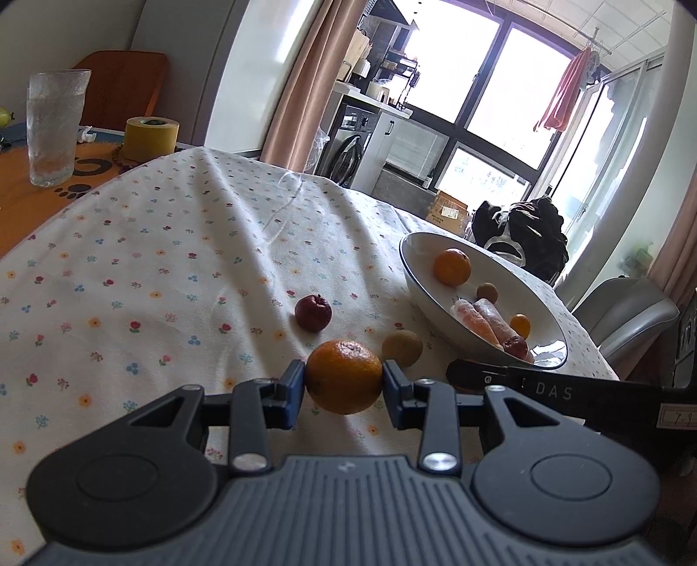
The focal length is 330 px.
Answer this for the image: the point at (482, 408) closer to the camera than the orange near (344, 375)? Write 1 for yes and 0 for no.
1
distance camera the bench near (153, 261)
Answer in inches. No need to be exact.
Around 8in.
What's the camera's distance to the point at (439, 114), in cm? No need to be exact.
Roughly 242cm from the viewpoint.
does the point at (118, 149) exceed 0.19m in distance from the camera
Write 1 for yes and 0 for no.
1
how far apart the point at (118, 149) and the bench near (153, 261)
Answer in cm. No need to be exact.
Estimated: 28cm.
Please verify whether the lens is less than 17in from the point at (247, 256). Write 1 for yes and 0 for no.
1
